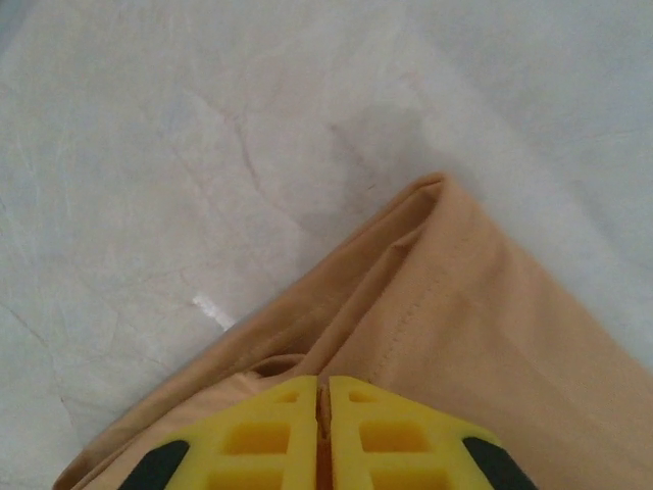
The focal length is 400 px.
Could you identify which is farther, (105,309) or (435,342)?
(105,309)

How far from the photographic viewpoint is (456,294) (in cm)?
12.4

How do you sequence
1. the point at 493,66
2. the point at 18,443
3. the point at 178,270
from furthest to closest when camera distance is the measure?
the point at 18,443 → the point at 178,270 → the point at 493,66

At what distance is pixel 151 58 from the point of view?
12.6 centimetres

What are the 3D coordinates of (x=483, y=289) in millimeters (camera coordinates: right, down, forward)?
(50, 13, 124)

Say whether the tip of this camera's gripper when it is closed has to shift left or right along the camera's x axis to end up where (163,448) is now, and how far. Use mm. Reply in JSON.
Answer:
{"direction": "left", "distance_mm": 25}

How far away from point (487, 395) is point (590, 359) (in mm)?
34

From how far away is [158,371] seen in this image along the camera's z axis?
15.2 cm

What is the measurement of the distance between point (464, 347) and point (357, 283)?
0.04 meters

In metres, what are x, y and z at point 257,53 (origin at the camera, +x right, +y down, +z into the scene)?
(-0.019, -0.059, 0.122)

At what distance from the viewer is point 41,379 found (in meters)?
0.16

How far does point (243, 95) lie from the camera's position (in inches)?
4.94

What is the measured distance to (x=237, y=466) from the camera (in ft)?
0.19

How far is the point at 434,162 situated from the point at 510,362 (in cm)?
6.9

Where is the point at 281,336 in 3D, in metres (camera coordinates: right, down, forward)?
(-0.014, 0.031, 0.138)

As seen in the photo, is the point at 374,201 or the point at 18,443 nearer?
the point at 374,201

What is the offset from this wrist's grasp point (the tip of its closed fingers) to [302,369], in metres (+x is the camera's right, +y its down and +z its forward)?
(-0.007, 0.005, 0.039)

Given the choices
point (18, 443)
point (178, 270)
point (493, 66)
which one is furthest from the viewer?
point (18, 443)

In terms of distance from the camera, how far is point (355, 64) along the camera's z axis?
11.9 cm

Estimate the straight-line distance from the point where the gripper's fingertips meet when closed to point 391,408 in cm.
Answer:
2.4

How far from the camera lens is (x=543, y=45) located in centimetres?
11.2

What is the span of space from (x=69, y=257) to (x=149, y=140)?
5.5cm

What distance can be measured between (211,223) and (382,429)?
0.09 m

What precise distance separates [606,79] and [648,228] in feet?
0.15

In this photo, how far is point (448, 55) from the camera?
11.6cm

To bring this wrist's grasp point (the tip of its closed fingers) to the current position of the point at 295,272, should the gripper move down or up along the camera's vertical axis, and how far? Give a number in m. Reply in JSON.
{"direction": "up", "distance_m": 0.026}
